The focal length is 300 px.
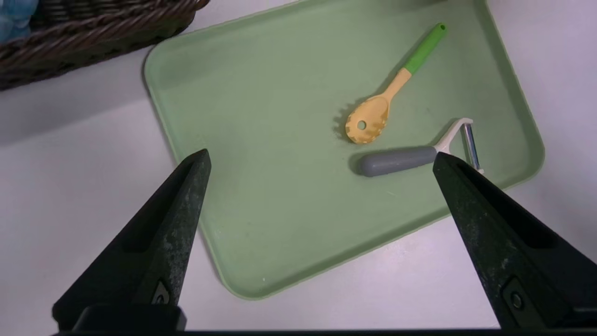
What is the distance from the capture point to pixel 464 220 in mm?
100

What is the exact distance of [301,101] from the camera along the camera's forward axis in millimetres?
320

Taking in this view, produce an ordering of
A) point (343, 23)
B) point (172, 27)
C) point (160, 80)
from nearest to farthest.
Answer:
1. point (172, 27)
2. point (160, 80)
3. point (343, 23)

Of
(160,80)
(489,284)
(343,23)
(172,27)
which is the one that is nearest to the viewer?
(489,284)

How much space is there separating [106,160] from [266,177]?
15.5 centimetres

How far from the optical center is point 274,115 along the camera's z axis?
31.5cm

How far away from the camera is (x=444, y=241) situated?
329 millimetres

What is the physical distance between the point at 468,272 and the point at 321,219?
177 mm

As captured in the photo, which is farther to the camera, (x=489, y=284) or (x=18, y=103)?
(x=18, y=103)

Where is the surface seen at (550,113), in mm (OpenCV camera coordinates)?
(306, -68, 360)

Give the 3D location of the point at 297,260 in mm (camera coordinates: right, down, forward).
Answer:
(-1, 92, 306)

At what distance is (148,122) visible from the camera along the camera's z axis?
29.8 cm

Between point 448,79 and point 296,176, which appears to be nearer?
point 296,176

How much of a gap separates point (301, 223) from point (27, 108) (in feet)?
0.939

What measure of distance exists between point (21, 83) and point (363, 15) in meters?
0.350

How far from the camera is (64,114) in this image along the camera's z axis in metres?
0.288

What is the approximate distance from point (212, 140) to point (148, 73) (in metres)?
0.093

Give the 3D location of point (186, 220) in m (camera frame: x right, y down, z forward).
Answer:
(-0.035, 0.016, 0.095)

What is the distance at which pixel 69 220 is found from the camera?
0.281m

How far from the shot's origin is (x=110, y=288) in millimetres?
64

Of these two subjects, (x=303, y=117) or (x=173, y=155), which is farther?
(x=303, y=117)

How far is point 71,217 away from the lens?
0.923 ft

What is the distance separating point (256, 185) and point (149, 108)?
13.1 centimetres
